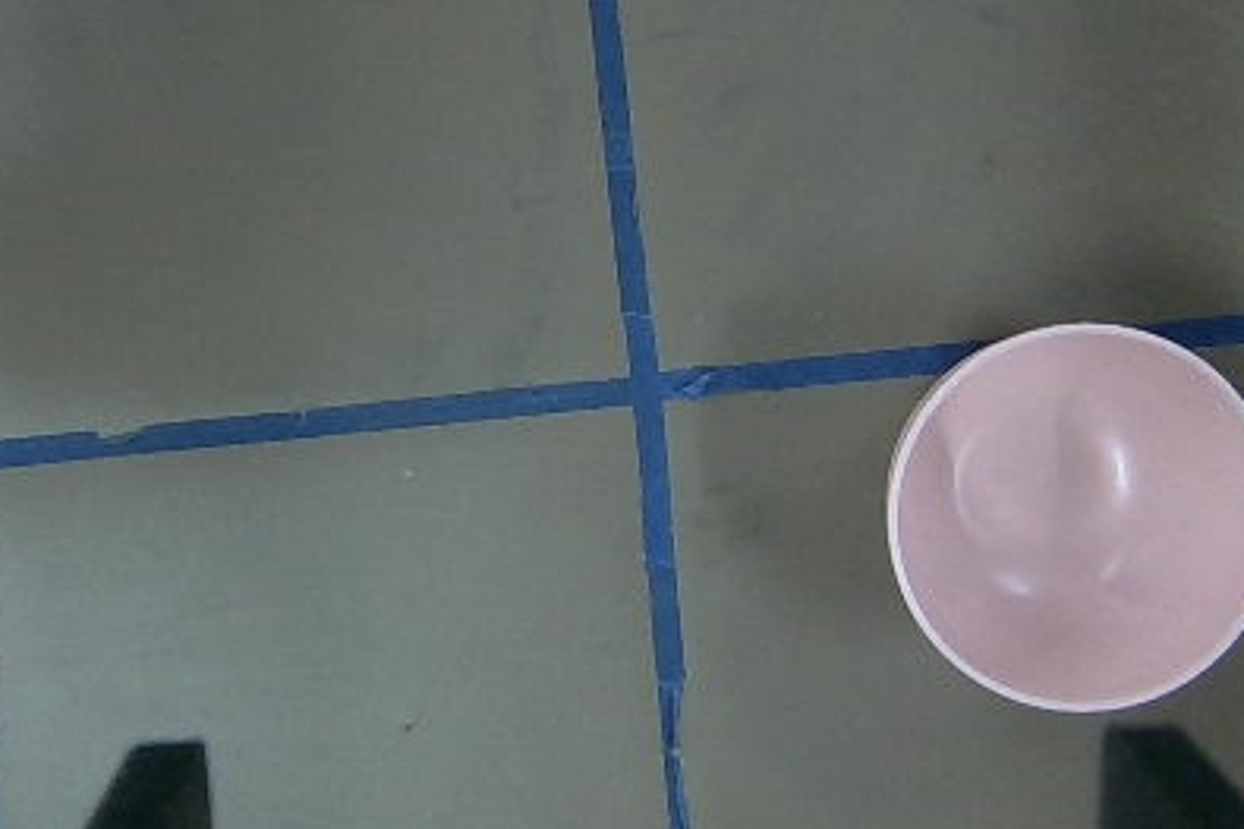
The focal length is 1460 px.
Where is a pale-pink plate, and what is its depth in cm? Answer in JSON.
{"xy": [1081, 474], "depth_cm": 49.4}
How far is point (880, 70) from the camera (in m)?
0.49
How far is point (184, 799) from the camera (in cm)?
13.5
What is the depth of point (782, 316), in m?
0.50
